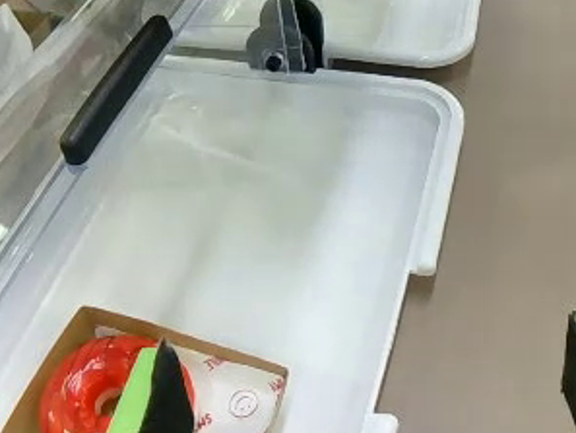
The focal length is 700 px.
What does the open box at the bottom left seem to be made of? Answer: It seems to be made of brown cardboard.
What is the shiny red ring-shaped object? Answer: It is a donut with a glossy red coating.
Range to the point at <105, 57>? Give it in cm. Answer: 33.1
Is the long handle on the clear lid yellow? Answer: No, the handle on the clear lid is black.
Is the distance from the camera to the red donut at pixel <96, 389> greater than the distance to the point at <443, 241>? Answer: No.
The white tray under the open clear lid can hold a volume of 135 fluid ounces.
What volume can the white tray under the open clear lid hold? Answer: It can hold 135 fluid ounces.
